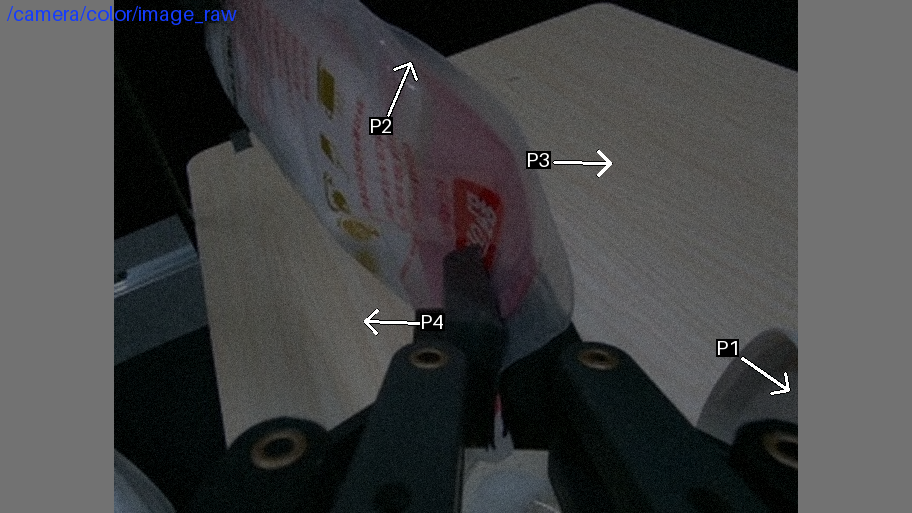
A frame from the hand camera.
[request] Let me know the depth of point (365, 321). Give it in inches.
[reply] approximately 13 inches
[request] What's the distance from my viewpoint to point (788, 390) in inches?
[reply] approximately 5 inches
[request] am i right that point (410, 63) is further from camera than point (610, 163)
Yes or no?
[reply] no
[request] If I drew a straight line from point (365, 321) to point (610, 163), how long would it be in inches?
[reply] approximately 10 inches
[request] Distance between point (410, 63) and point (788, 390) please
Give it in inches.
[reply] approximately 5 inches
